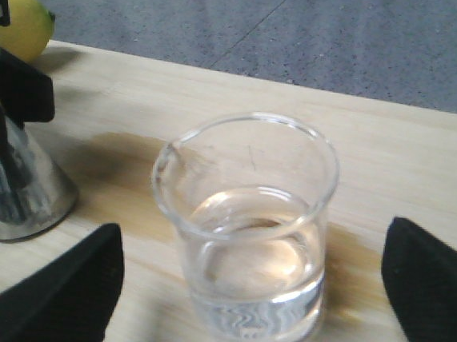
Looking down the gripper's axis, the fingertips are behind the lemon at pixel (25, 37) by 176 millimetres.
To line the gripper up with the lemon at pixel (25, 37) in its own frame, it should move 154 millimetres to the left and 43 millimetres up.
